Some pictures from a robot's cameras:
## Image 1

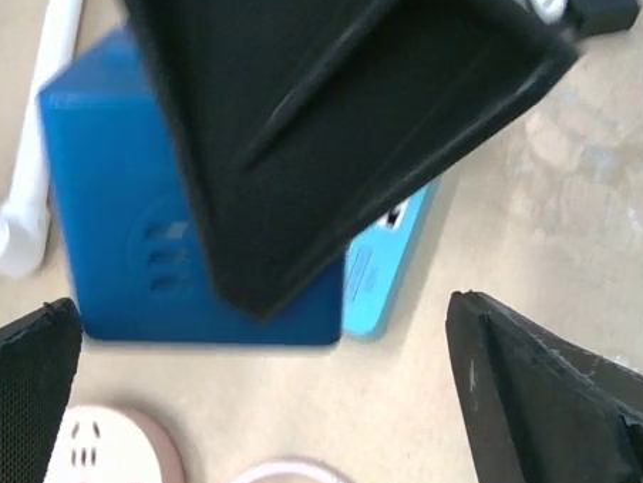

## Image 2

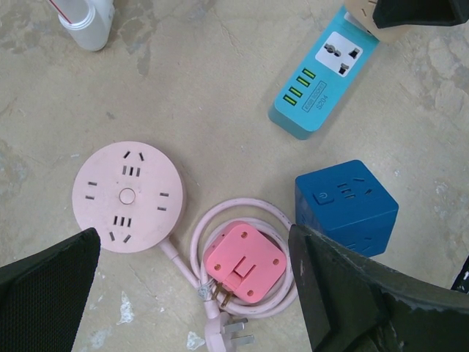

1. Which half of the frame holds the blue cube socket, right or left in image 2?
right
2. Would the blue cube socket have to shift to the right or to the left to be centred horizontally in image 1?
right
